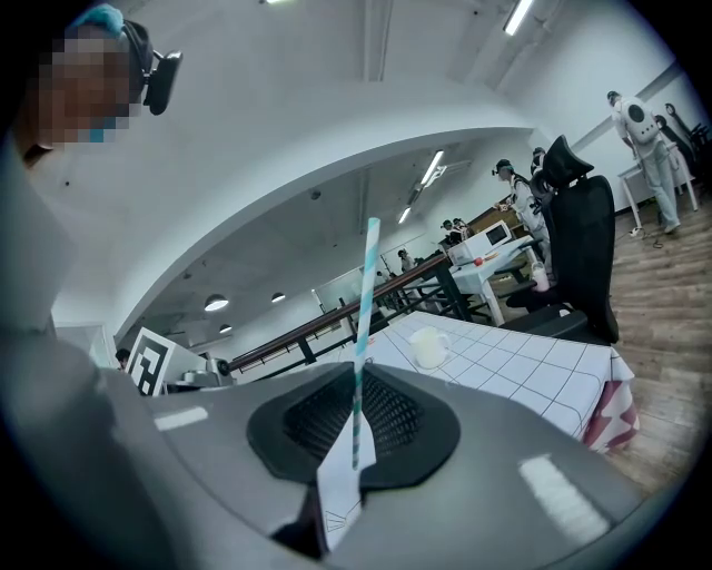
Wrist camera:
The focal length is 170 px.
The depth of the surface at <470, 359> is thirty-five centimetres.
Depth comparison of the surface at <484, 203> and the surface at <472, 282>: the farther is the surface at <484, 203>.
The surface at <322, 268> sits five hundred sixty-three centimetres from the camera.
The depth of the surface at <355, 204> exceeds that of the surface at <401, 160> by one hundred twelve centimetres.
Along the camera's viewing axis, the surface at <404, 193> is five hundred eleven centimetres out.
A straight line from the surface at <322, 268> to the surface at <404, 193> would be three hundred seventy-six centimetres long.
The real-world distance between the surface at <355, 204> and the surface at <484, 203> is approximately three hundred sixty-two centimetres.
